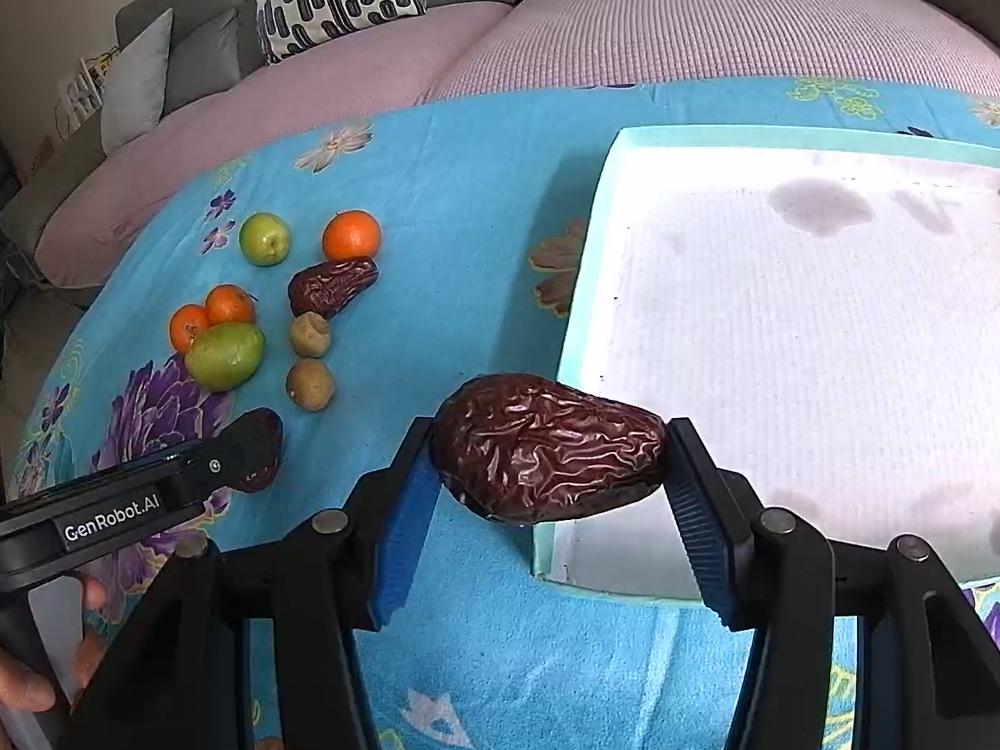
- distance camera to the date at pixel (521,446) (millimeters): 99
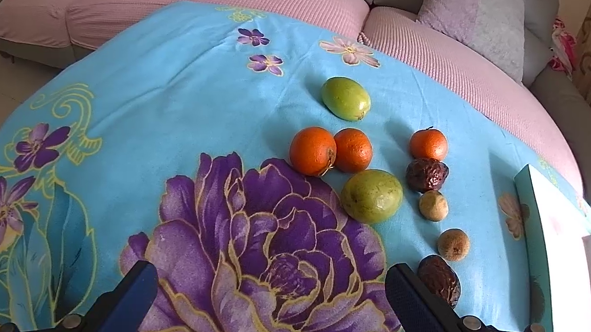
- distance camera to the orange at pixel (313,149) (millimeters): 182
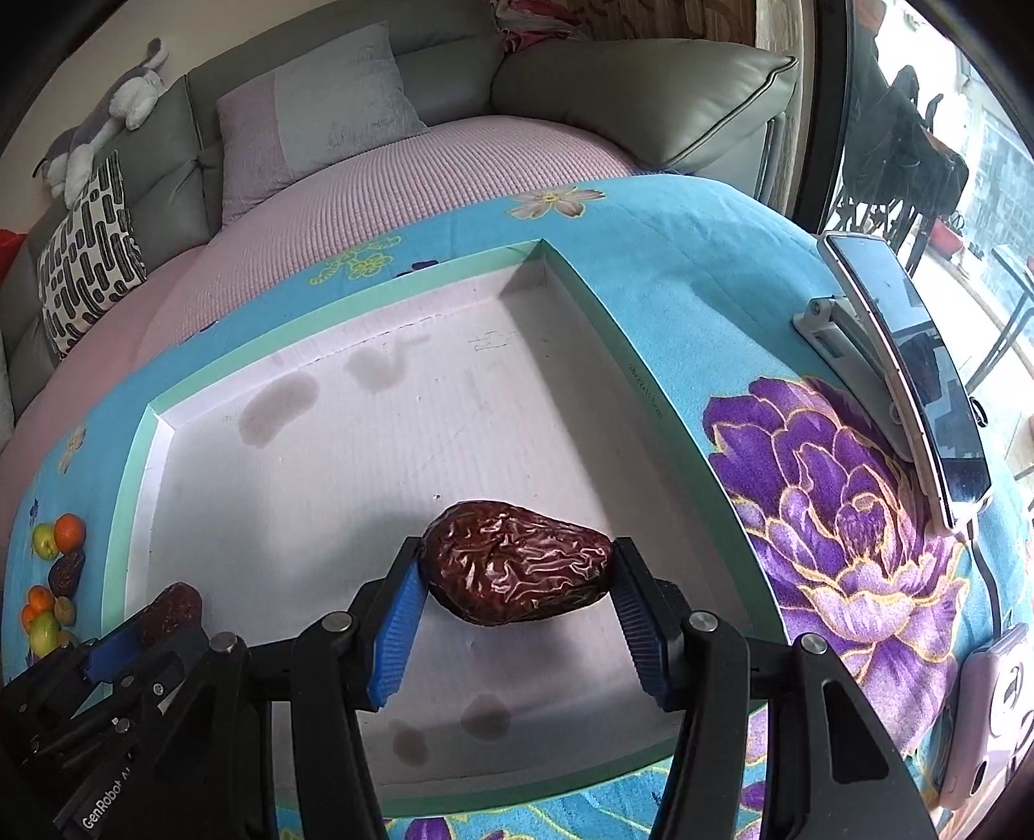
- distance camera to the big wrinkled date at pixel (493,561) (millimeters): 99
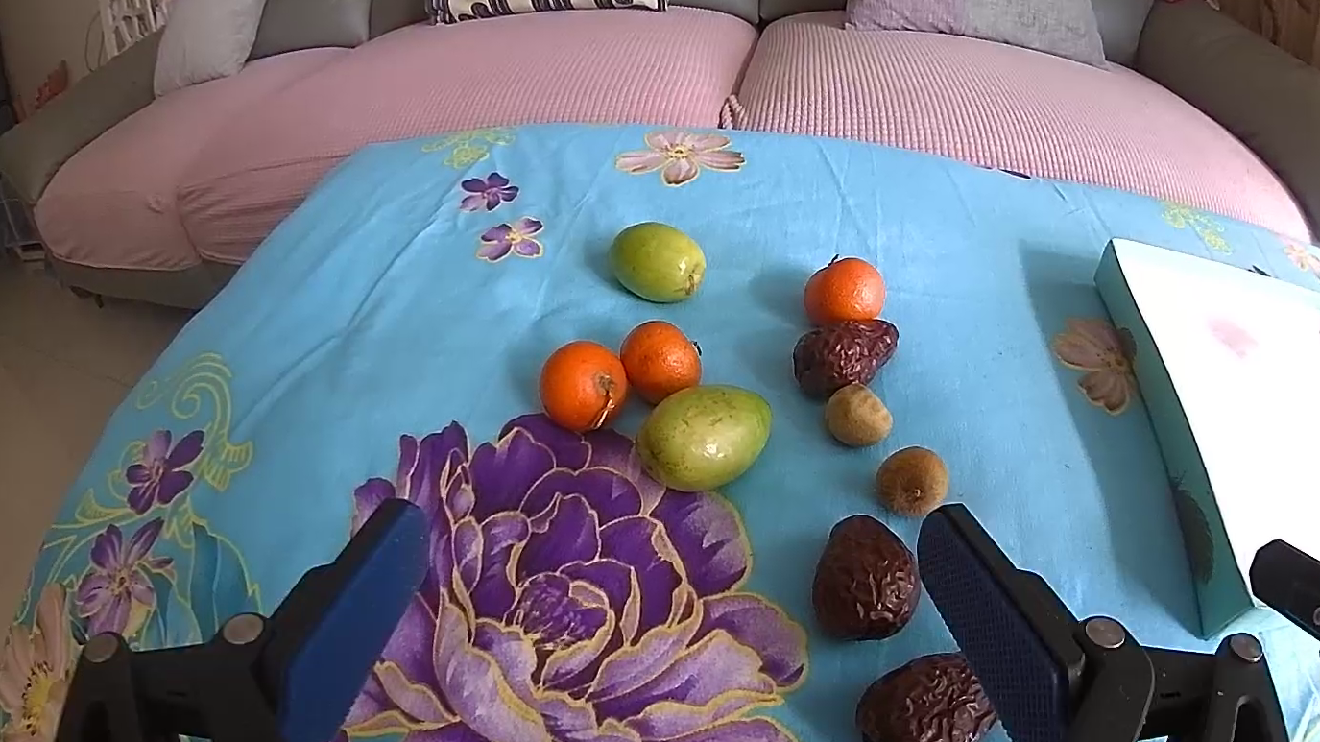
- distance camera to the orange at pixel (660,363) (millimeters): 229
